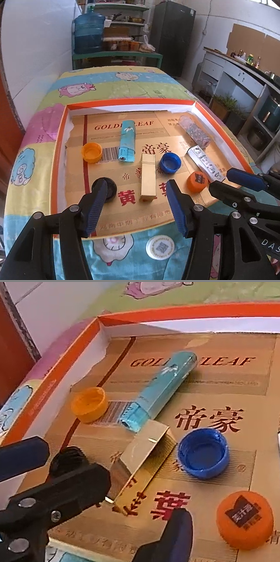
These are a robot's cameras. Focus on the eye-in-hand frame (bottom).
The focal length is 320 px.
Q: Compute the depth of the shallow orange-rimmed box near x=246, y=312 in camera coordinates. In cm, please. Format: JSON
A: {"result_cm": 26.1}
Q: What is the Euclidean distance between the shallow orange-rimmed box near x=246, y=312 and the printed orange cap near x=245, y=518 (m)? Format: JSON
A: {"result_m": 0.191}
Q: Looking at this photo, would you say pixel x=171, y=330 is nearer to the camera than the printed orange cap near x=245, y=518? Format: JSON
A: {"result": false}
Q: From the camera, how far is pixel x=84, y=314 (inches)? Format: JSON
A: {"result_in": 18.2}
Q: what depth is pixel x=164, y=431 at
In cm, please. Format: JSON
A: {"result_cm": 19.9}
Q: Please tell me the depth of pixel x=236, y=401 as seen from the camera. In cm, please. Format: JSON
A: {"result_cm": 21.9}
